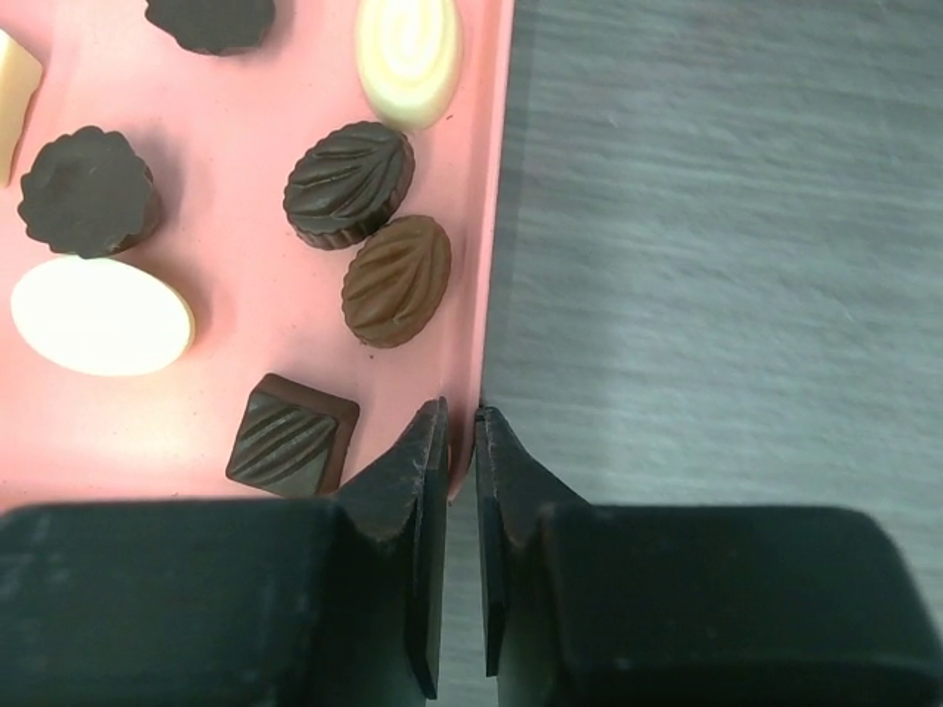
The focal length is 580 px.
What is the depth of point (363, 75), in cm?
14.0
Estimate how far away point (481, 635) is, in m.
0.16
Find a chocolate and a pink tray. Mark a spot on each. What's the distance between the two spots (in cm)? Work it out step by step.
Chocolate: pixel (351, 180), depth ≈ 13.7 cm
Pink tray: pixel (221, 128), depth ≈ 14.8 cm
Gap in the image plane ≈ 4.0 cm
Depth gap = 14.8 − 13.7 = 1.1 cm
Total distance = √(gap in the image plane² + depth gap²) = √(4.0² + 1.1²) = 4.1 cm
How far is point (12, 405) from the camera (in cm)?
15.3
